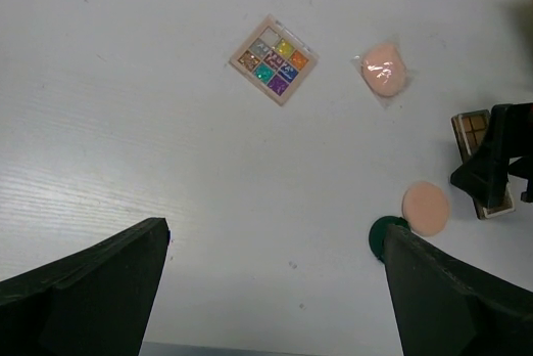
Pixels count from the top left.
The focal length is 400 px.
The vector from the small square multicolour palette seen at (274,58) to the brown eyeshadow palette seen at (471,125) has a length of 25.2 cm.
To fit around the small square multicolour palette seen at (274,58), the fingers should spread 7.1 cm.
